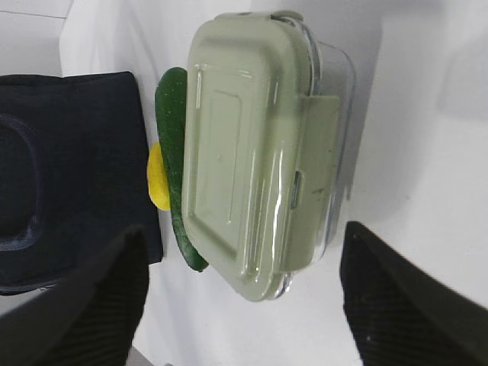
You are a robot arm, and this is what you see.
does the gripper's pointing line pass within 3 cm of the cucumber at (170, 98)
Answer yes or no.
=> no
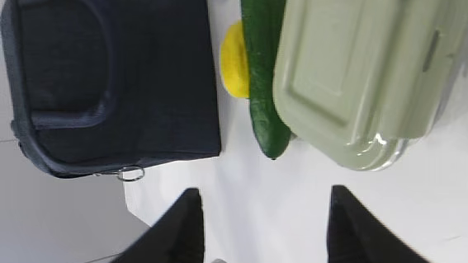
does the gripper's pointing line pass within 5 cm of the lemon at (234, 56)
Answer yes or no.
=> yes
